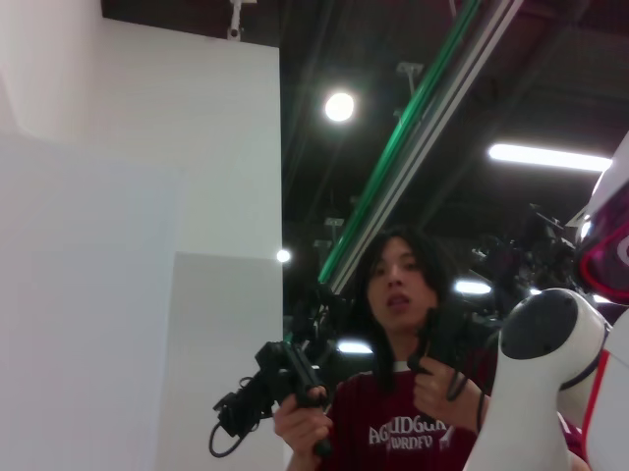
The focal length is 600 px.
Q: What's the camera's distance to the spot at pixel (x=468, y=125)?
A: 4.13 m
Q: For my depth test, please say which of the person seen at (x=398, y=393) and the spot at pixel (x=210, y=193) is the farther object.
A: the spot at pixel (x=210, y=193)
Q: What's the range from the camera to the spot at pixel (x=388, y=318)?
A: 1.21 m
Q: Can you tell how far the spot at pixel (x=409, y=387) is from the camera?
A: 1.18 m
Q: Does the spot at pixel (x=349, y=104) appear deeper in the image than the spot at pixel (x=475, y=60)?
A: yes
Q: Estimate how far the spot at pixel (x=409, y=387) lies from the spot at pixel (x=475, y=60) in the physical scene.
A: 2.18 m
